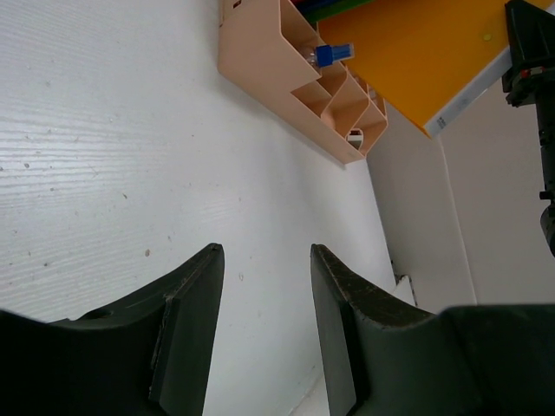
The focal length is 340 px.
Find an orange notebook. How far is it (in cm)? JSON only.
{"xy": [430, 55], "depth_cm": 37.8}
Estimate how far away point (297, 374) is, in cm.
38.7
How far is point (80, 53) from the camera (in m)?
0.252
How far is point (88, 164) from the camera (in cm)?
24.1
